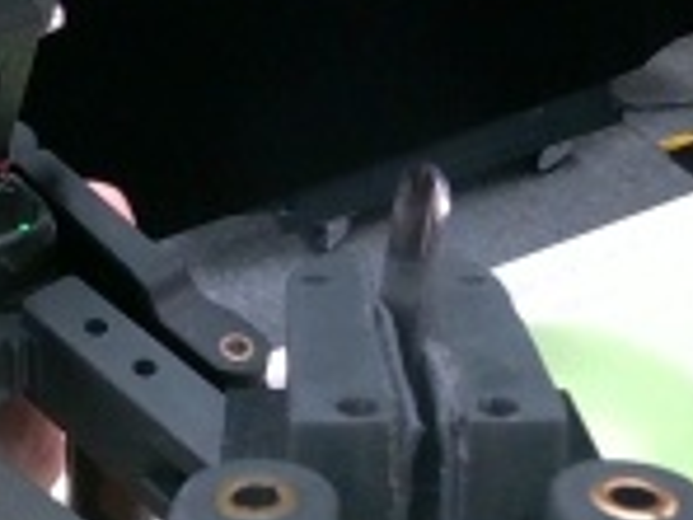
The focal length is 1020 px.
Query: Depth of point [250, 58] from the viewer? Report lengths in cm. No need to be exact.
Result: 140
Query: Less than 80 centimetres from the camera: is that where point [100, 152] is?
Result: no
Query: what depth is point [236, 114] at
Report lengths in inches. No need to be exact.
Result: 57
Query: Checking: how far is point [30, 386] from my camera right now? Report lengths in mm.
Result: 159
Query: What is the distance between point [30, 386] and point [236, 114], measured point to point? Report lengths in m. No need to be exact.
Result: 1.31
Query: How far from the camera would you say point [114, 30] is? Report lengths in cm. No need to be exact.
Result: 130
